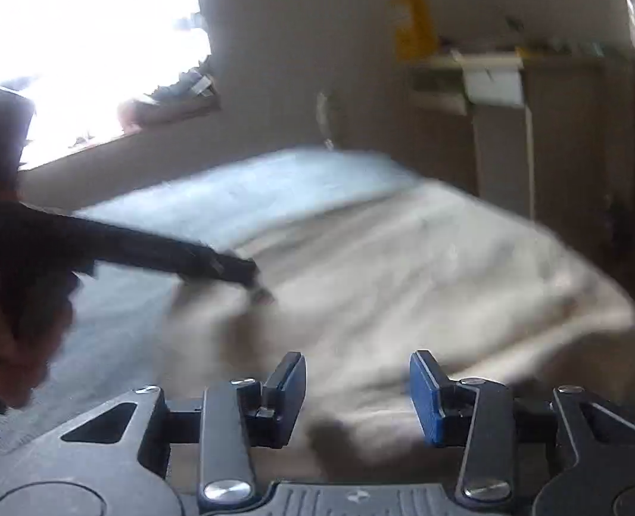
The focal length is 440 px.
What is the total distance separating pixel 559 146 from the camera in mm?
1030

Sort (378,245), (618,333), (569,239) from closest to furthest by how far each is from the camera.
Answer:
(618,333)
(378,245)
(569,239)

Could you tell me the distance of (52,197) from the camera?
165.8 cm

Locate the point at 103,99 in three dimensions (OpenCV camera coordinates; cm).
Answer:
(-124.5, -89.4, 222.3)

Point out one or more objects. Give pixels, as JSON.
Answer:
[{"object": "bright window", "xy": [83, 14]}]

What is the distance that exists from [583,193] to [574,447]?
1.29 m

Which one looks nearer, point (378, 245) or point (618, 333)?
point (618, 333)

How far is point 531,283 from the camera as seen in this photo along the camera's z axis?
0.617ft

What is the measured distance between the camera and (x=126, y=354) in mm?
372

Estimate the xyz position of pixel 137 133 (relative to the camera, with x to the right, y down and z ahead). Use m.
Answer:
(-0.738, -0.499, 1.657)

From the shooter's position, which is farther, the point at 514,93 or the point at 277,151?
the point at 277,151

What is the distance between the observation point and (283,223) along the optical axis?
32.1cm

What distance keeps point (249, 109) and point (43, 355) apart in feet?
5.36

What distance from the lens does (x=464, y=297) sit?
196 millimetres

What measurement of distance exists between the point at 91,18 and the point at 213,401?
8.997ft

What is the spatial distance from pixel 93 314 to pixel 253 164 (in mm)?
654

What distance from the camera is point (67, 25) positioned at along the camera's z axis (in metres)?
2.03

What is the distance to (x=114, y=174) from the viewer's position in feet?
5.52
